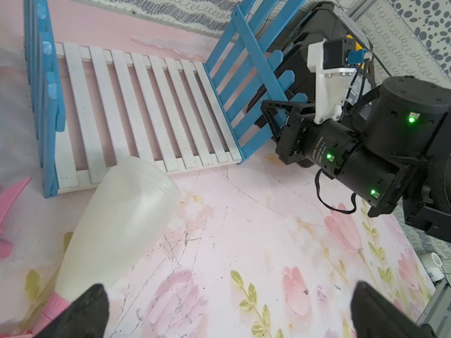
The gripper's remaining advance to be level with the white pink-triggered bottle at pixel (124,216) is 12.6 cm.
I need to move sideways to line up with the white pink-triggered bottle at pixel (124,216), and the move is 10.0 cm left.
